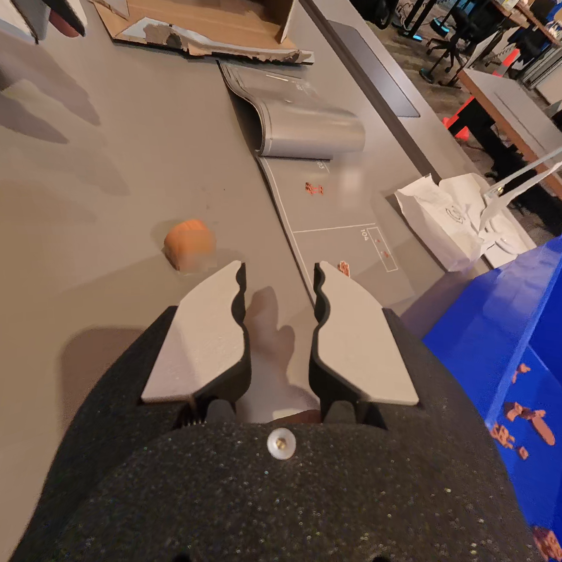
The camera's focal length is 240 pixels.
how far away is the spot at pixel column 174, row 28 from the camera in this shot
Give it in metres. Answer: 0.241
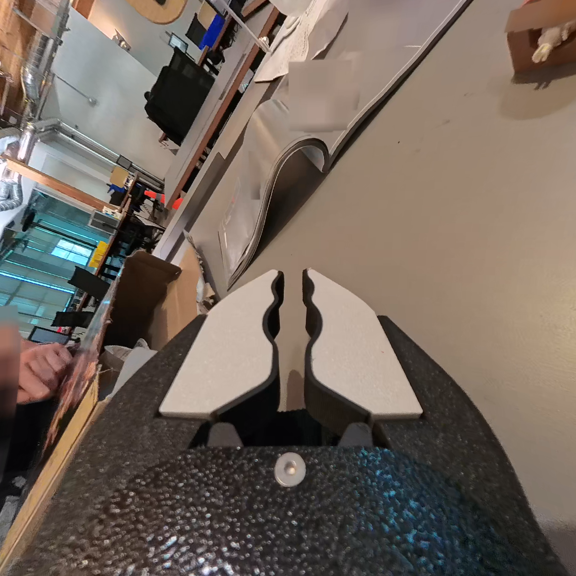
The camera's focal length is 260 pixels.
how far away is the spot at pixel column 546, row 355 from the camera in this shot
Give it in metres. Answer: 0.083
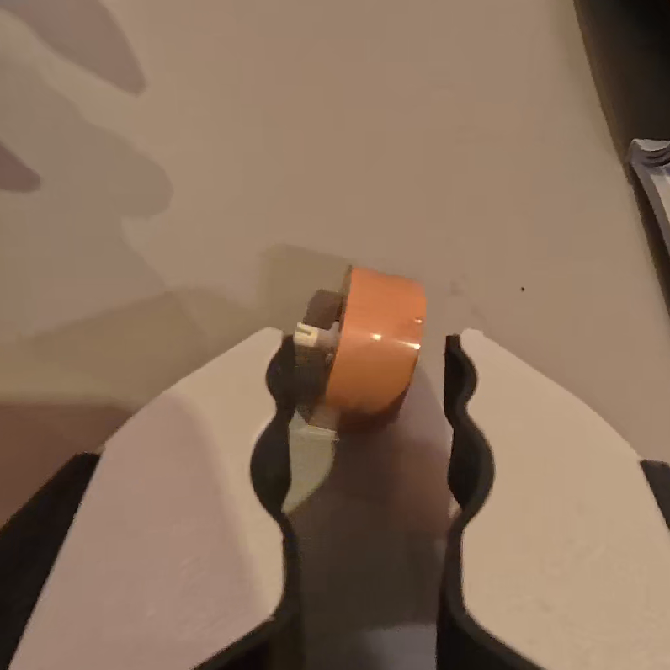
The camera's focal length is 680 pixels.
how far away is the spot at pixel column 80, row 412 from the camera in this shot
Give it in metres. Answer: 0.147
